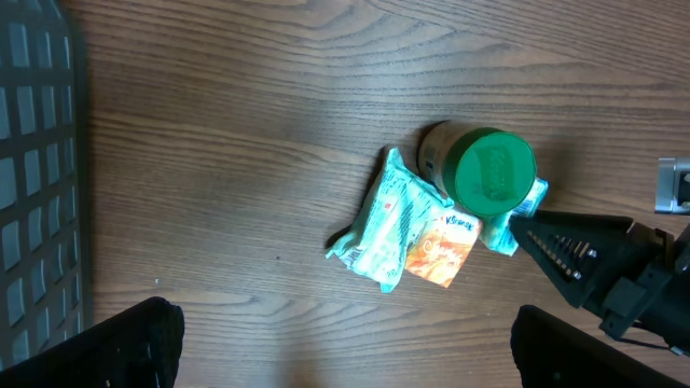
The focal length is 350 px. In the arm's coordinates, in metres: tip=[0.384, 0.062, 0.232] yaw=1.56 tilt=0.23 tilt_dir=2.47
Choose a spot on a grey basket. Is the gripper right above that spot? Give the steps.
Grey basket: pixel (44, 194)
Going straight down, the gripper lands at: (308, 161)
Offset right in the picture ≈ -0.170 m
Offset up in the picture ≈ -0.002 m
Picture right, in the arm's axes = (cos(yaw), sin(yaw)) = (cos(1.56), sin(1.56)) = (0.011, 1.000)
Picture up, in the arm's axes = (-sin(yaw), cos(yaw)) = (-1.000, 0.011)
Move = offset right × picture right + offset up × picture up = -0.170 × (0.011, 1.000) + (-0.002) × (-1.000, 0.011) = (0.000, -0.170) m
Target = tip + move = (0.384, 0.062) + (0.000, -0.170) = (0.384, -0.108) m
Distance to move = √(0.000² + (-0.170)²) = 0.170 m
Lined up (within 0.02 m)? 0.170 ≥ 0.02, so no
